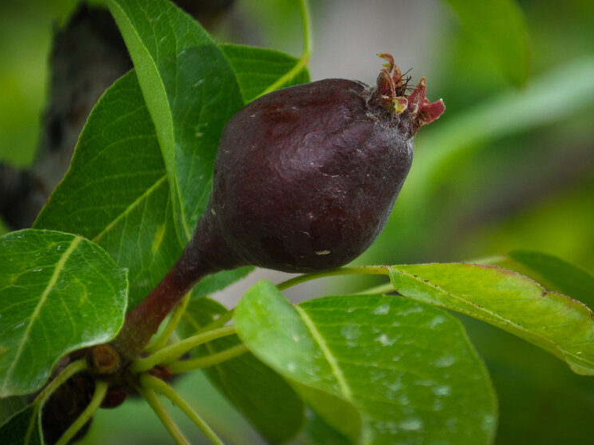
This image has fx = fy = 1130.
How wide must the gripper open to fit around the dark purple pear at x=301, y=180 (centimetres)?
2.8

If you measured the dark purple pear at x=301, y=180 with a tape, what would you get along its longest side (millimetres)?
58

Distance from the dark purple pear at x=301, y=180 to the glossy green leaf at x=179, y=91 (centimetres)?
3.2

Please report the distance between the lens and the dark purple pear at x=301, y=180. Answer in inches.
6.6

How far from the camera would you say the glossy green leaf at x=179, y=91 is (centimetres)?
18.7

